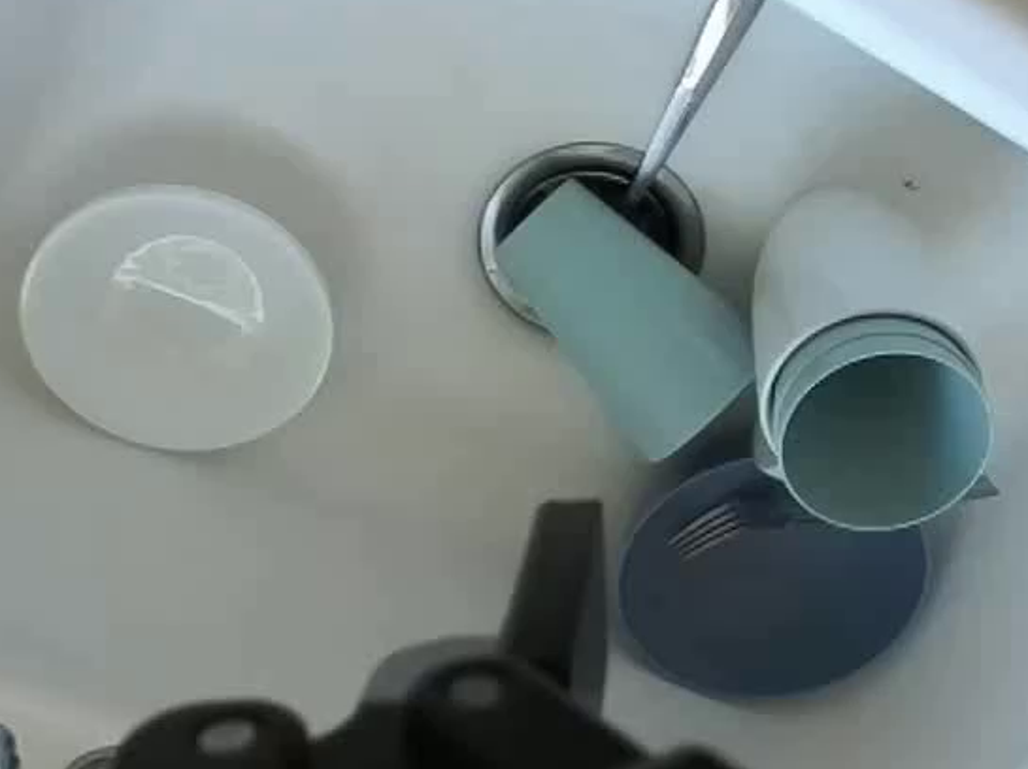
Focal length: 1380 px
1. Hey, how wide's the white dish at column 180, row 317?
about 13.9 cm
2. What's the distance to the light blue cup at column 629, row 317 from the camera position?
about 65.7 cm
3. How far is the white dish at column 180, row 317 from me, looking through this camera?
about 67.0 cm
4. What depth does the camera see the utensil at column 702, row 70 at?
about 64.7 cm
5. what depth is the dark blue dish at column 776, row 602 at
about 80.8 cm
